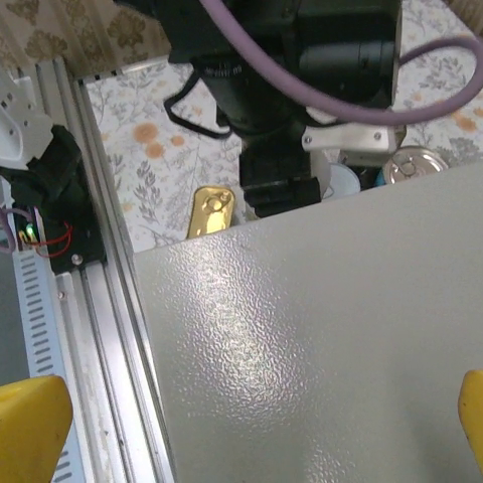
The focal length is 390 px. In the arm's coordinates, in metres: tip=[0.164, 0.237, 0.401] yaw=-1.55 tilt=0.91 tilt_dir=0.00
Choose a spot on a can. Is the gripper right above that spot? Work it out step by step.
Can: at (213, 201)
Spot straight below the gripper: (261, 404)
Gap right in the image: about -0.049 m
Gap up in the image: about 0.268 m
Image right, in the arm's axes = (cos(yaw), sin(yaw)) = (cos(-1.55), sin(-1.55)) = (0.021, -1.000)
Image up, in the arm's axes = (-sin(yaw), cos(yaw)) = (1.000, 0.021)
Move = gap right * image right + gap up * image up = -0.049 * (0.021, -1.000) + 0.268 * (1.000, 0.021) = (0.267, 0.055) m
Target = tip + move = (0.164, 0.237) + (0.267, 0.055) = (0.431, 0.292) m
Distance to move = sqrt(0.267^2 + 0.055^2) = 0.273 m
Lined up (within 0.02 m)? 0.273 >= 0.02, so no
